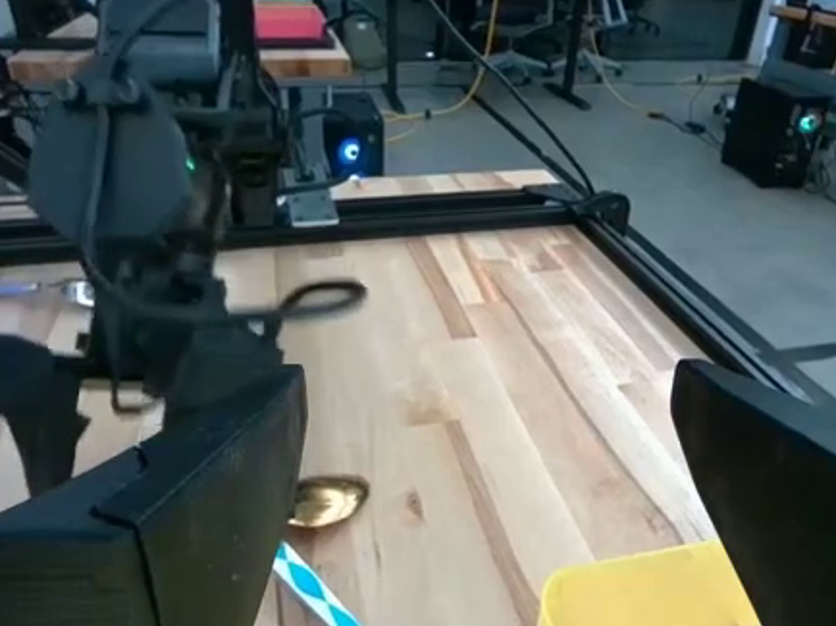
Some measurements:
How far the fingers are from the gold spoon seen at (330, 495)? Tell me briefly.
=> The gold spoon seen at (330, 495) sits 299 mm from the gripper's fingertips.
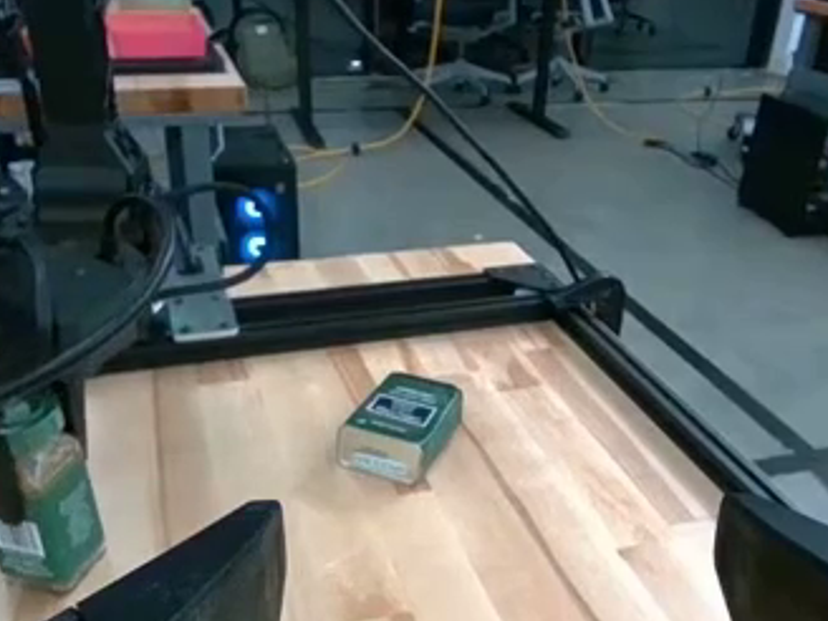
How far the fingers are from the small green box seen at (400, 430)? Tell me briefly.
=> The small green box seen at (400, 430) sits 426 mm from the gripper's fingertips.
